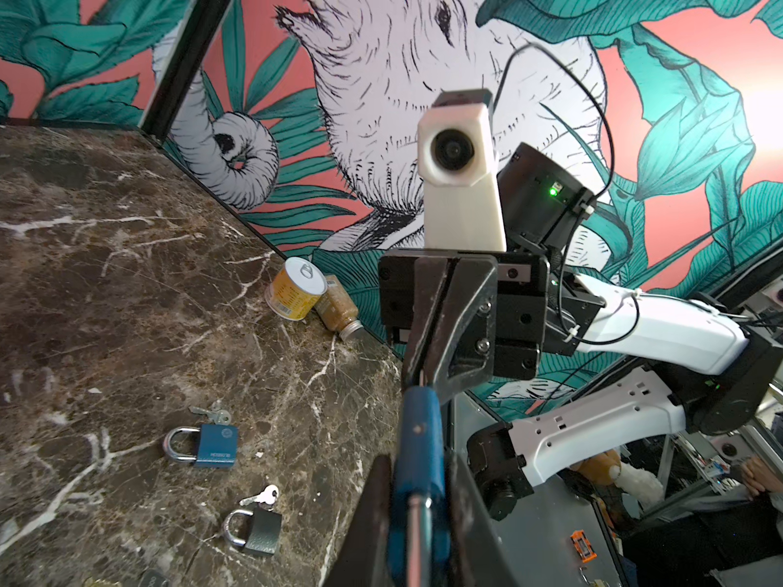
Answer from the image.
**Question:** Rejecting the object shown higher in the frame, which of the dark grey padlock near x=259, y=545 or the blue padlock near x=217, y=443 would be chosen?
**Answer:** the dark grey padlock

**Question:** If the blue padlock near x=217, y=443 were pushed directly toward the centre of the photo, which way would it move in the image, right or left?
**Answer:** right

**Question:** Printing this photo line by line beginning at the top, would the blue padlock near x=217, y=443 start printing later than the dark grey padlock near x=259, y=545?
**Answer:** no

